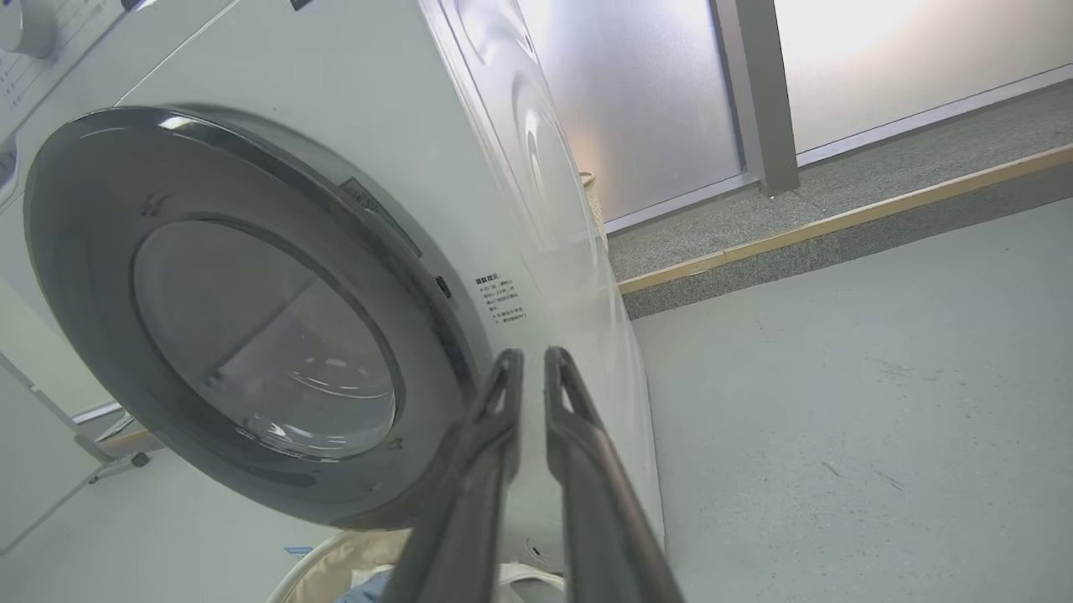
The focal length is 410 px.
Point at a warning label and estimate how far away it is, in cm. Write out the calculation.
Location: (500, 296)
Edges: (492, 274), (509, 322)
Apparent size = √((509 - 492)² + (322 - 274)²) = 51 px
Actual size ≈ 4.3 cm
Distance = focal length × actual size / apparent size = 410 × 4.3 / 51 = 34.6 cm
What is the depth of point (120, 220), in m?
0.355
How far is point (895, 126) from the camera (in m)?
0.962
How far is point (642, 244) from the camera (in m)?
1.031
